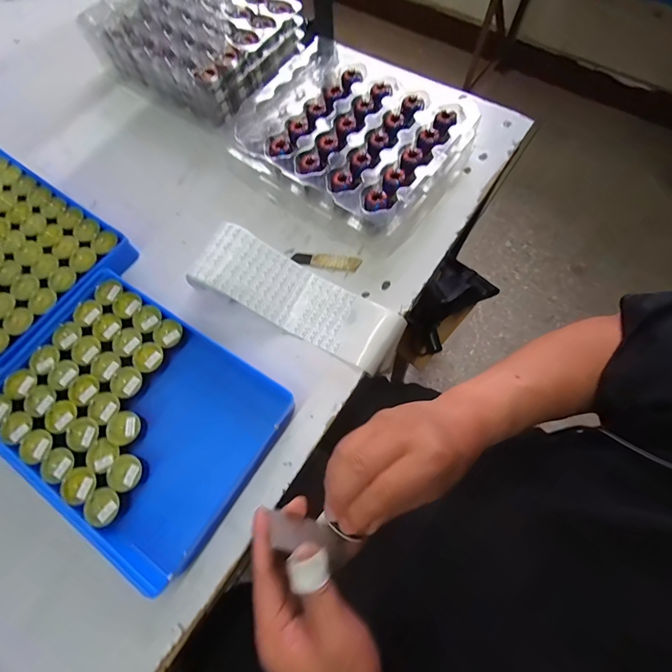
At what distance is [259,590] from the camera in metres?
0.251

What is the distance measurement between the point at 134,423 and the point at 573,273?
4.636 ft

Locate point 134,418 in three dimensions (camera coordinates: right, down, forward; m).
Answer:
(-0.230, 0.094, 0.385)

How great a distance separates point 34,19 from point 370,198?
0.864 m

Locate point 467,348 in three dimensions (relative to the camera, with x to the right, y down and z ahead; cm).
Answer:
(46.0, 4.3, 117.9)

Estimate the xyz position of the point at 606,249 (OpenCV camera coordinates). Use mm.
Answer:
(1129, -359, 1412)

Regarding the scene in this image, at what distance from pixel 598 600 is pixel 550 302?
3.978ft

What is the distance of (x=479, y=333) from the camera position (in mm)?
1196

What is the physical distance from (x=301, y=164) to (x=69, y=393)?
40.9cm

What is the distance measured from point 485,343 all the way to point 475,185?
30.52 inches

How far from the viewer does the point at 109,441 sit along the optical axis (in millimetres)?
375

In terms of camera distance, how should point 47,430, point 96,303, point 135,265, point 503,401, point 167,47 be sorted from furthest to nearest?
1. point 167,47
2. point 135,265
3. point 96,303
4. point 47,430
5. point 503,401

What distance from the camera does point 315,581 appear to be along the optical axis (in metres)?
0.237

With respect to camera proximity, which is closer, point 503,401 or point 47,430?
point 503,401

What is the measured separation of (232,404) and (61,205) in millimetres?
393

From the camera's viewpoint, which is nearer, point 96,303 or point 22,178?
point 96,303

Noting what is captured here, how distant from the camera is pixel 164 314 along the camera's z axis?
0.424m

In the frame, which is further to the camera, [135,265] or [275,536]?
[135,265]

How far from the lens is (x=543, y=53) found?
5.004 feet

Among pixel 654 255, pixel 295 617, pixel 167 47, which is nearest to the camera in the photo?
pixel 295 617

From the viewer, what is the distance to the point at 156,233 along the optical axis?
50.8 cm

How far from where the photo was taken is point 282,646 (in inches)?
9.09

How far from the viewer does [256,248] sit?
440 millimetres
